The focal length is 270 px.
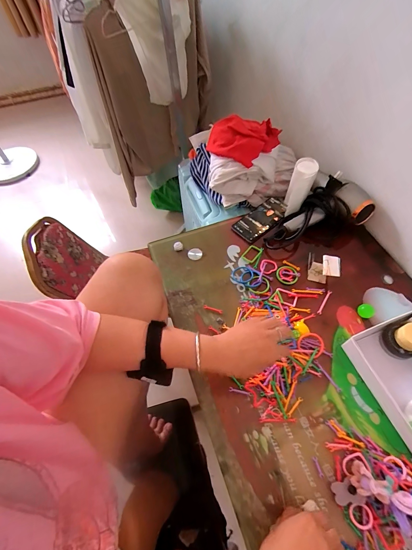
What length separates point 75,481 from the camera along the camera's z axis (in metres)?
0.309

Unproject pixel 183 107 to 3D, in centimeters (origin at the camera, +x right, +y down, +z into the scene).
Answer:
(-7.9, -59.5, 94.7)

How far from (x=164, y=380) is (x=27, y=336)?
20.8 cm

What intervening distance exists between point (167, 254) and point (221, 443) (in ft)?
1.297

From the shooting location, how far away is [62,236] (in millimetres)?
866

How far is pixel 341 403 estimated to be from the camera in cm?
46.5

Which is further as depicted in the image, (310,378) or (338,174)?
(338,174)

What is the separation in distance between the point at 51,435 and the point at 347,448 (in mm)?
428

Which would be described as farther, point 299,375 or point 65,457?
point 299,375

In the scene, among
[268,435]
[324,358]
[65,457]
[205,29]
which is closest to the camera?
[65,457]

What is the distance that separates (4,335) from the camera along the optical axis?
0.856 ft

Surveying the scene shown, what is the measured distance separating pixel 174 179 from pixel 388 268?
1064 millimetres

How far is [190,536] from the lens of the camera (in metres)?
0.596

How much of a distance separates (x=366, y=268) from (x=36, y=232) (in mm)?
898

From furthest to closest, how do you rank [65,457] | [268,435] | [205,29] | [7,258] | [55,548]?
1. [7,258]
2. [205,29]
3. [268,435]
4. [65,457]
5. [55,548]

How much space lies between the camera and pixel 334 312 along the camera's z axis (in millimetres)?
551

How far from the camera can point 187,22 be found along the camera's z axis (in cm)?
83.6

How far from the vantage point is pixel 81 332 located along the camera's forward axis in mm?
355

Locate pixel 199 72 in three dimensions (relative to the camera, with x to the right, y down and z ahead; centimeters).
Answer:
(-2.4, -70.0, 92.1)

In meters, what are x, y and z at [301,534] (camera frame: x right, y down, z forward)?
(0.116, 0.313, 0.321)

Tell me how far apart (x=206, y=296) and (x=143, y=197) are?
1171 millimetres

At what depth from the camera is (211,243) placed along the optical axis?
655mm
